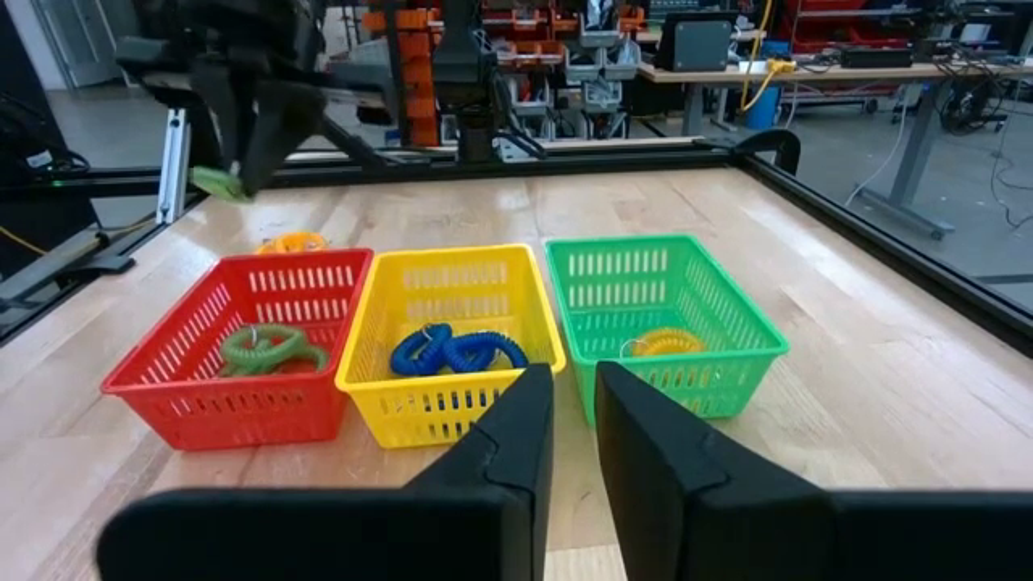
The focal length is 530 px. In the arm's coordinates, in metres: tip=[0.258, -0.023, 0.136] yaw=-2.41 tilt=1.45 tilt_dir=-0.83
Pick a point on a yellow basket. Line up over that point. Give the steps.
Yellow basket: pixel (472, 289)
Spot straight below the gripper: below the image
Offset right in the image ≈ -0.050 m
Offset up in the image ≈ 0.251 m
Image right, in the arm's axes = (cos(yaw), sin(yaw)) = (cos(-2.41), sin(-2.41)) = (-0.744, -0.668)
Image up, in the arm's axes = (-sin(yaw), cos(yaw)) = (0.668, -0.744)
Move = offset right × image right + offset up × image up = -0.050 × (-0.744, -0.668) + 0.251 × (0.668, -0.744) = (0.205, -0.153) m
Goal = tip + move = (0.258, -0.023) + (0.205, -0.153) = (0.463, -0.176) m
Length of the move = √(0.205² + (-0.153)²) = 0.256 m
Already lined up (within 0.02 m)? 0.256 ≥ 0.02, so no
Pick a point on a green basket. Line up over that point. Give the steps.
Green basket: pixel (639, 283)
Spot straight below the gripper: below the image
Offset right in the image ≈ 0.074 m
Offset up in the image ≈ 0.262 m
Image right, in the arm's axes = (cos(yaw), sin(yaw)) = (cos(-2.41), sin(-2.41)) = (-0.744, -0.668)
Image up, in the arm's axes = (-sin(yaw), cos(yaw)) = (0.668, -0.744)
Move = offset right × image right + offset up × image up = 0.074 × (-0.744, -0.668) + 0.262 × (0.668, -0.744) = (0.120, -0.244) m
Goal = tip + move = (0.258, -0.023) + (0.120, -0.244) = (0.378, -0.267) m
Length of the move = √(0.120² + (-0.244)²) = 0.272 m
Already lined up (within 0.02 m)? 0.272 ≥ 0.02, so no
